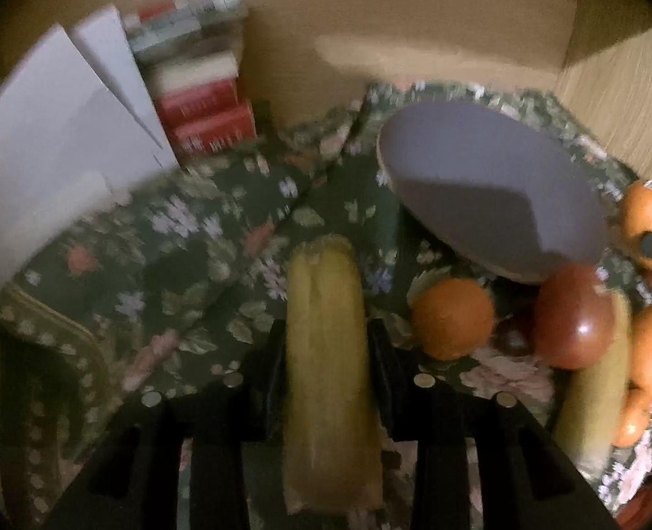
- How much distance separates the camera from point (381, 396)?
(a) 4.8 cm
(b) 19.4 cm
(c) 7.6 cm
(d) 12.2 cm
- (c) 7.6 cm
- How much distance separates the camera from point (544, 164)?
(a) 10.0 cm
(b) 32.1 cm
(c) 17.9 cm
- (c) 17.9 cm
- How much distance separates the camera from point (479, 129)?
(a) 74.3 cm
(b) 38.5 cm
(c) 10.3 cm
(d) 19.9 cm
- (d) 19.9 cm
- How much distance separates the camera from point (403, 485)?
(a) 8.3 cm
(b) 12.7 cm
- (a) 8.3 cm
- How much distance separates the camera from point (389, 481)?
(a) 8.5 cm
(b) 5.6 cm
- (a) 8.5 cm
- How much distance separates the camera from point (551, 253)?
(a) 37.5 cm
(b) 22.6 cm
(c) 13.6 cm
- (c) 13.6 cm
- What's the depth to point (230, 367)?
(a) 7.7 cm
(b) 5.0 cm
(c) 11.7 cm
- (c) 11.7 cm
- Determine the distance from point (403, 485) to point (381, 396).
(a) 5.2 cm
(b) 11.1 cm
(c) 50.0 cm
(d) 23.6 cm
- (a) 5.2 cm
